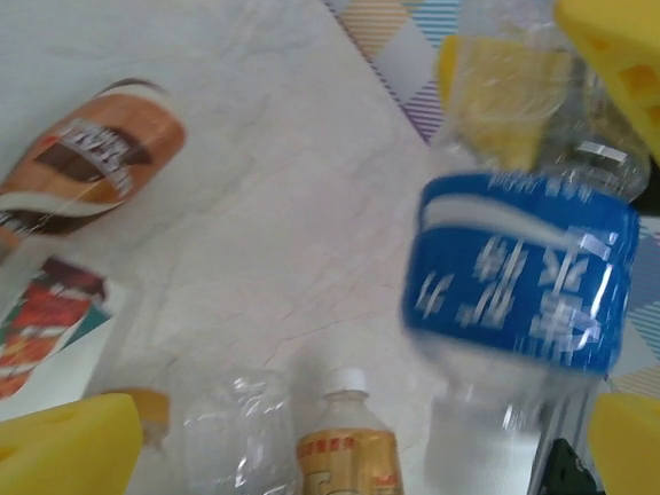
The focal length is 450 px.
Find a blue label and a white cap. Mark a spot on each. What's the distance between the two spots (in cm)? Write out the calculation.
Blue label: at (520, 264), depth ~ 10.7 cm
White cap: at (342, 378), depth ~ 30.7 cm
Gap across the image ~ 9.9 cm
Depth gap = 30.7 - 10.7 = 20.0 cm
Total distance = sqrt(gap across the image**2 + depth gap**2) = sqrt(9.9**2 + 20.0**2) = 22.3 cm
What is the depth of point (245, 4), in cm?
52.3
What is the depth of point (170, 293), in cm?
30.1
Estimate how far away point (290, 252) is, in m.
0.39
